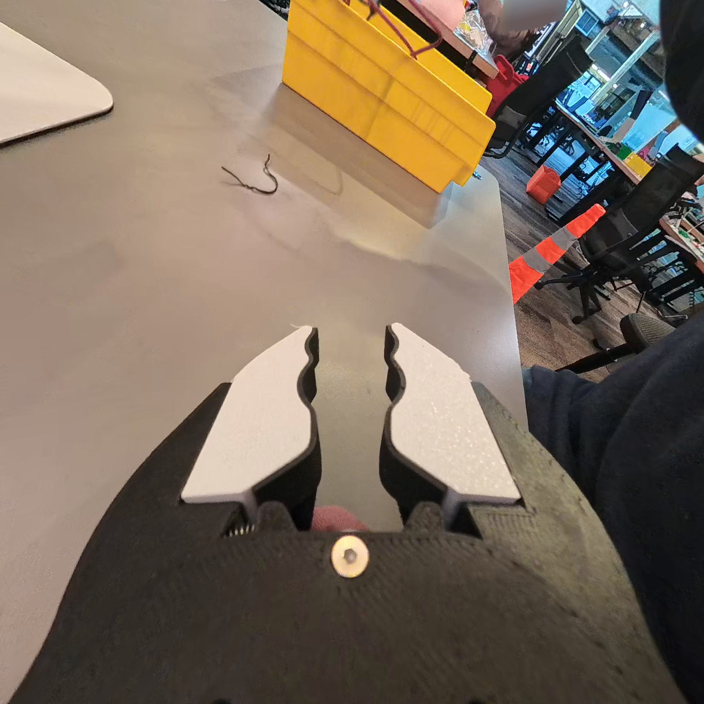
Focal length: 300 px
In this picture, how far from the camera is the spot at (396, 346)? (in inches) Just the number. 4.3
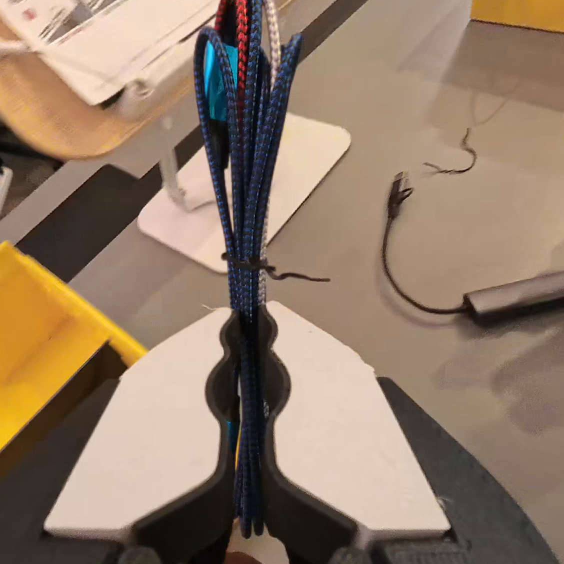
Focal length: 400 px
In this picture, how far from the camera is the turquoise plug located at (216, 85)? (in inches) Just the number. 5.5
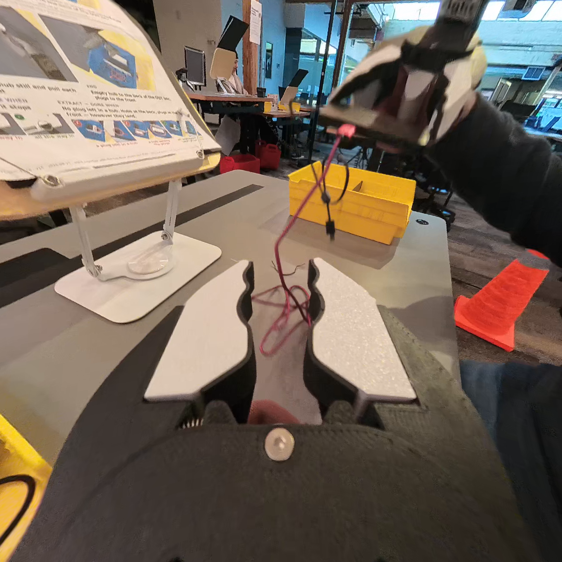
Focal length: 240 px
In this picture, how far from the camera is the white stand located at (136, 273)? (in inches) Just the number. 15.2
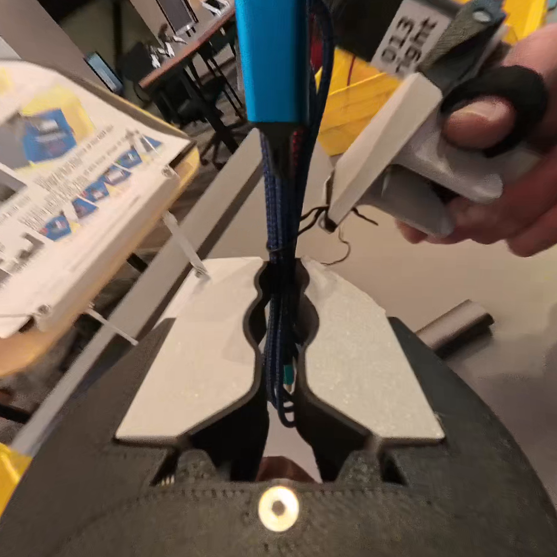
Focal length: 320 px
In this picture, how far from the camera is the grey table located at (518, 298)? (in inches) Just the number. 10.1
